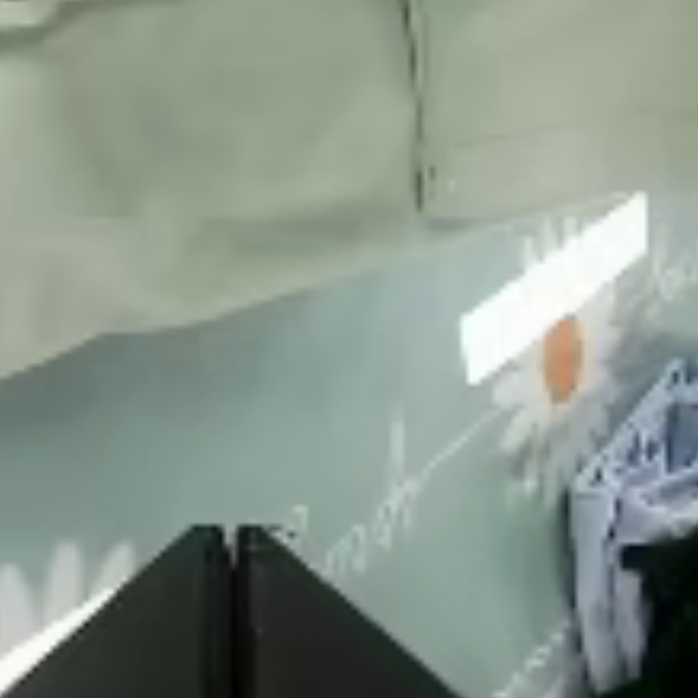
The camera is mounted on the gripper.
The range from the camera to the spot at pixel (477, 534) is 0.576 metres.
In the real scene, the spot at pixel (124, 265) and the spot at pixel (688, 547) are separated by 0.322 metres, point to point.
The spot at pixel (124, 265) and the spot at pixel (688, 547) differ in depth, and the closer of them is the spot at pixel (124, 265).
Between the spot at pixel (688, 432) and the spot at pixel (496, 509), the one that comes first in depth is the spot at pixel (496, 509).
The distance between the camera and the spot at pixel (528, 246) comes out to 0.603 metres.
